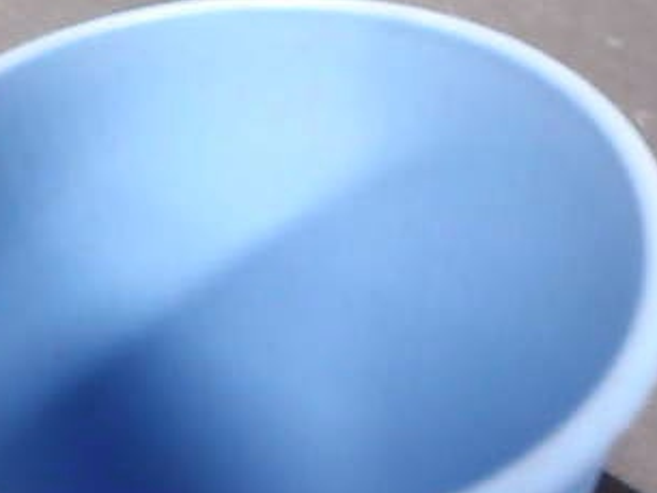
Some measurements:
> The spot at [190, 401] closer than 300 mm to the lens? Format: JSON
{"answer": true}
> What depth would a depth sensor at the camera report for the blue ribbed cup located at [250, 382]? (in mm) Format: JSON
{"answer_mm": 141}
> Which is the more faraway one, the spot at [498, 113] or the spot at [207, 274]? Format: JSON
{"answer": "spot at [207, 274]"}
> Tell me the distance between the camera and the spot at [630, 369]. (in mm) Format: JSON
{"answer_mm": 73}
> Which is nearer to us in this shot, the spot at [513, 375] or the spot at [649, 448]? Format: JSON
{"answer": "spot at [513, 375]"}
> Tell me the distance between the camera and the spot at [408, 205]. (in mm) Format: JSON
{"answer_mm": 122}
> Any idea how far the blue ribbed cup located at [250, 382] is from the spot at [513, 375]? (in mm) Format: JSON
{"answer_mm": 43}
